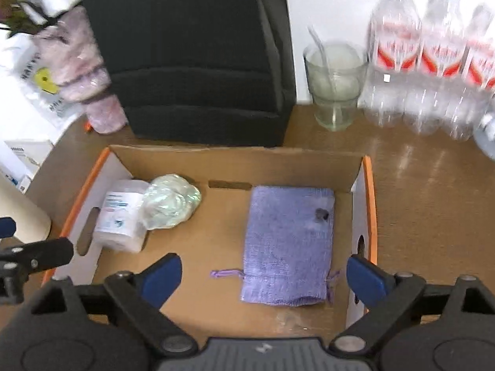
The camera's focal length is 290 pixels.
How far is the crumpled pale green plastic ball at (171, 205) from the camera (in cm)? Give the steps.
True size ≈ 6.1 cm
Edges: (169, 174), (173, 227)
Size in the image = √((173 − 169)² + (227 − 174)²) = 53 px
Depth = focal length × true size / size in the image = 290 × 6.1 / 53 = 33.4 cm
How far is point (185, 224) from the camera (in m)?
0.35
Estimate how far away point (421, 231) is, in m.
0.31
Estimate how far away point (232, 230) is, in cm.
33.7
